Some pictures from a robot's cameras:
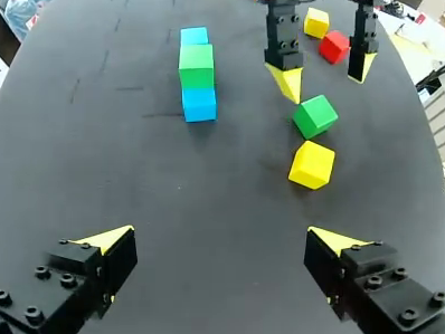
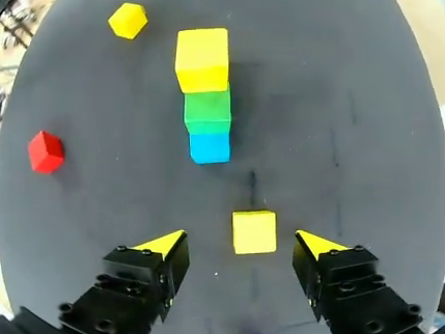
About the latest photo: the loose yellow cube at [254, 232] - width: 3 centimetres
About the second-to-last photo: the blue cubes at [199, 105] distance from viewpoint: 21 centimetres
